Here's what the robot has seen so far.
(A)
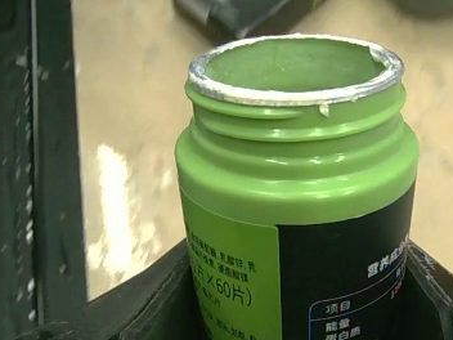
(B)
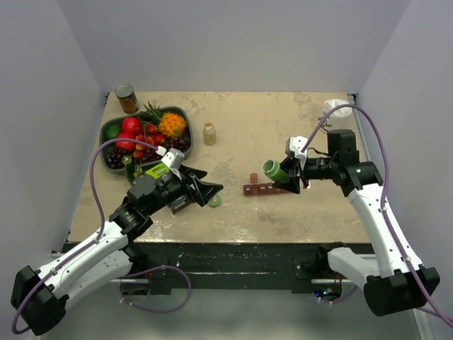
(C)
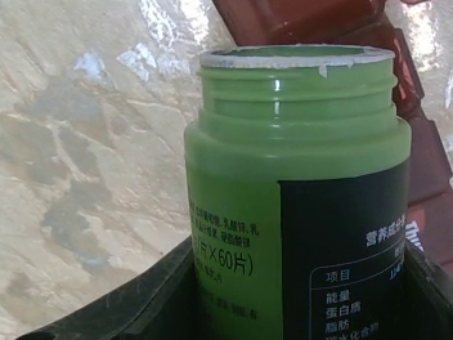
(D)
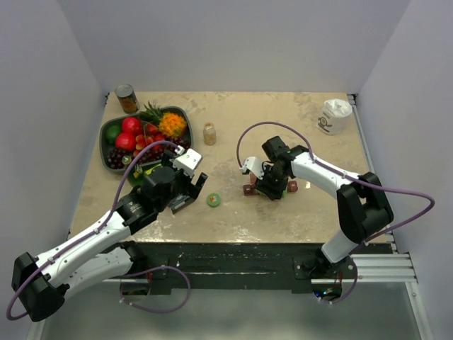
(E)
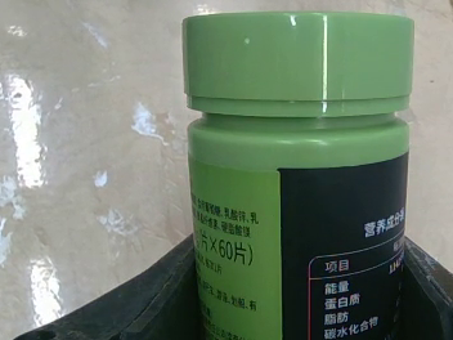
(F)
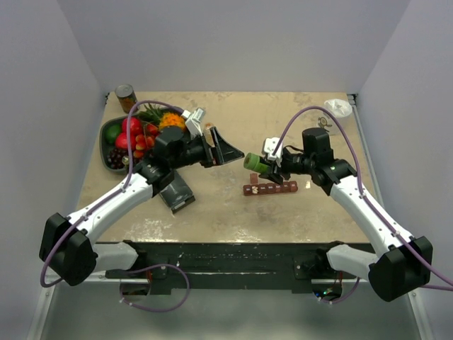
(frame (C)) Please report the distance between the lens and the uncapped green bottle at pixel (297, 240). 9.2 cm
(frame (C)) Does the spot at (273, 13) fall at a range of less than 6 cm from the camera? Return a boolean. False
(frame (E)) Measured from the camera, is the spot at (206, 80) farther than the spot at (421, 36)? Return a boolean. False
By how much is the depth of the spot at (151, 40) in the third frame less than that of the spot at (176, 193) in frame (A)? 29.6 cm
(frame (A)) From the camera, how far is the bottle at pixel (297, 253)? 8.8 cm
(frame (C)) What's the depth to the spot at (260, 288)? 9.7 cm
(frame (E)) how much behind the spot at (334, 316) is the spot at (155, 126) 25.7 cm
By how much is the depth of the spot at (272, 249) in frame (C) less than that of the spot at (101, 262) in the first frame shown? 33.9 cm
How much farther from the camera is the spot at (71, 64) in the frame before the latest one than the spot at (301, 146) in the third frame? 26.9 cm
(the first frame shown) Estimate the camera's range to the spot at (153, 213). 44.7 cm
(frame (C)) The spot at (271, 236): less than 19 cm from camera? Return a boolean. True
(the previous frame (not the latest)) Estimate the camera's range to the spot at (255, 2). 38.1 cm
